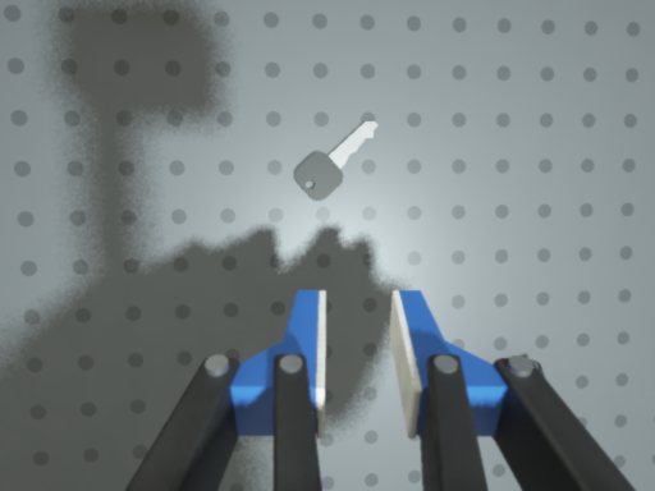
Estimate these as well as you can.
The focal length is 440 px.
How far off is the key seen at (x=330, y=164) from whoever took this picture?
19.8 cm
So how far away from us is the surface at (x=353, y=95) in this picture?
20.0 cm
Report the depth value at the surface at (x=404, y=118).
20.3 cm
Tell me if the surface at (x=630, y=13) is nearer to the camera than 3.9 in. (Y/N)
N
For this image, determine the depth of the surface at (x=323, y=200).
20.2 cm
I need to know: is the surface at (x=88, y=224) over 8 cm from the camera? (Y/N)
Y
